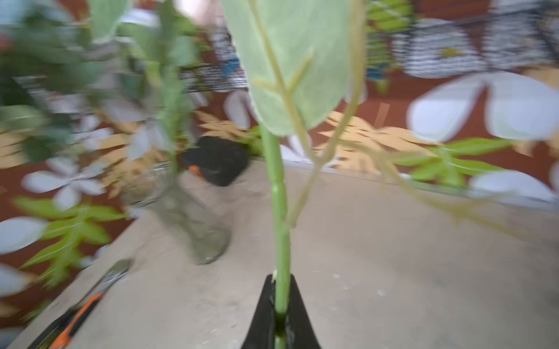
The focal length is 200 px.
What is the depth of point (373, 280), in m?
0.331
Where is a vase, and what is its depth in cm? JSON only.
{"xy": [154, 193], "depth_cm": 32.1}
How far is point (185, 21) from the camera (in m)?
0.267
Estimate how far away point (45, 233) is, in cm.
50.8
